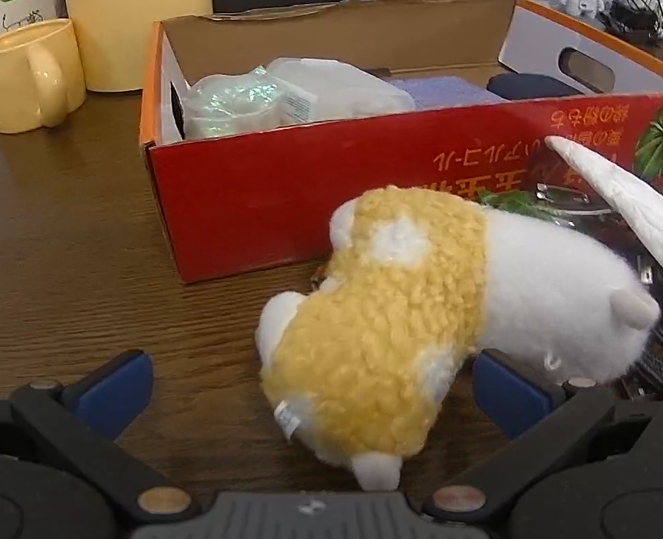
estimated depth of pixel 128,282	22 centimeters
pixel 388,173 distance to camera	21 centimeters
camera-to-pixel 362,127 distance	19 centimeters
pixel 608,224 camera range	19 centimeters
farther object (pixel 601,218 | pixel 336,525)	pixel 601,218
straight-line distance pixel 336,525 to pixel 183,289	18 centimeters
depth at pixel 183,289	22 centimeters
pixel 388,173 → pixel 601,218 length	10 centimeters
